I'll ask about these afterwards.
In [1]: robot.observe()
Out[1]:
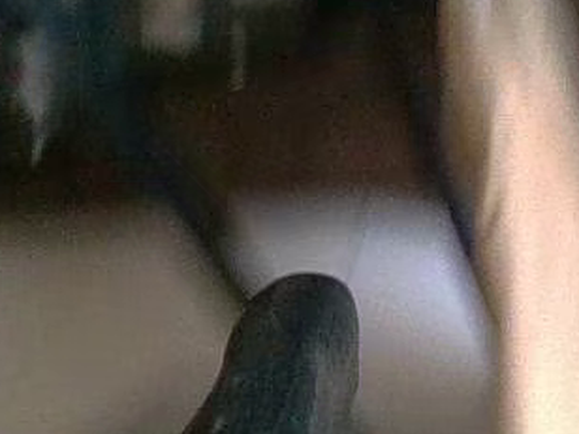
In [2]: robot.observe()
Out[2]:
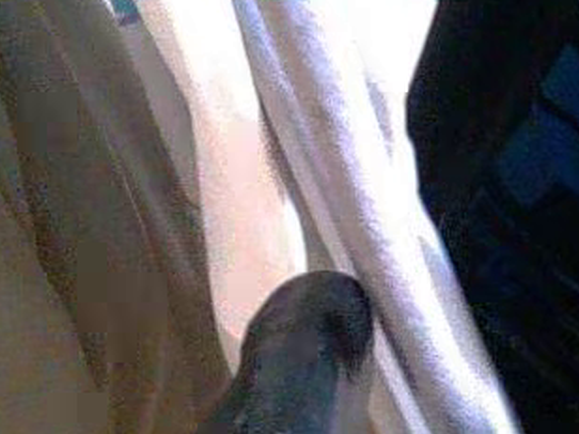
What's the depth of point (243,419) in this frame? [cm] 7.0
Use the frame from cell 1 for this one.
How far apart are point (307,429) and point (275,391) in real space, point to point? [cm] 0.5
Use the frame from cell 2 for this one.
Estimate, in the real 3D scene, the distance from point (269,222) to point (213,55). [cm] 2.5
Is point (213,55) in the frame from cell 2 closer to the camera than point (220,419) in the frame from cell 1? No
